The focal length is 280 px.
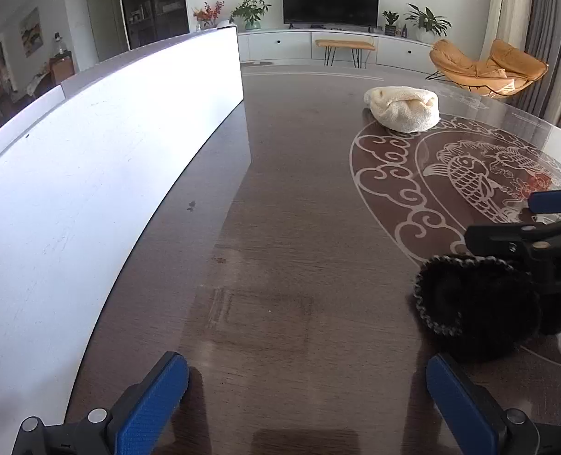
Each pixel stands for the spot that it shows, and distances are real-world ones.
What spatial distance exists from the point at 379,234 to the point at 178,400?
0.430ft

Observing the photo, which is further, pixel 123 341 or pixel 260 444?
pixel 123 341

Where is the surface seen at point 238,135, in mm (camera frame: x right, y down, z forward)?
(-39, -86, 253)

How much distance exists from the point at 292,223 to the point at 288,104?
201 millimetres

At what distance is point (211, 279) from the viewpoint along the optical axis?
139mm

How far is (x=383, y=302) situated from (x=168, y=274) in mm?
111

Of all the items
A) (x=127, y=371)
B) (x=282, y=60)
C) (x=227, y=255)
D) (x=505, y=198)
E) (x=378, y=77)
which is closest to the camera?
(x=127, y=371)

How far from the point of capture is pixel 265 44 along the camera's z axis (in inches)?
91.54

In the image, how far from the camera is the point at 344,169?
0.660ft

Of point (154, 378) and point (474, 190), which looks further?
point (474, 190)

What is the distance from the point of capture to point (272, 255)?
0.148m

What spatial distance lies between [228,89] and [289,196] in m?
0.183

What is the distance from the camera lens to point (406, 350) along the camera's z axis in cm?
10.4

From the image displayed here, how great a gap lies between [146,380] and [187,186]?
14.8 cm

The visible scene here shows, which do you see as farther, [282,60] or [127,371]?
[282,60]

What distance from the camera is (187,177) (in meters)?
0.210

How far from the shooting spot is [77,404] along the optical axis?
0.092m

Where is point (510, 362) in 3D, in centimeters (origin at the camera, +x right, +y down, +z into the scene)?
(11.0, 6.0, 9.0)

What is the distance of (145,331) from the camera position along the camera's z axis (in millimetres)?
121

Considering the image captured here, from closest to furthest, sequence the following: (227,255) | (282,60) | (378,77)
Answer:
(227,255)
(378,77)
(282,60)

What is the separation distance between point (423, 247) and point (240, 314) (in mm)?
105

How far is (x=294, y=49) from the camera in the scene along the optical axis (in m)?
2.320

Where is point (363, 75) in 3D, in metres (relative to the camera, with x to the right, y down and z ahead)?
(0.130, -0.260, 0.411)
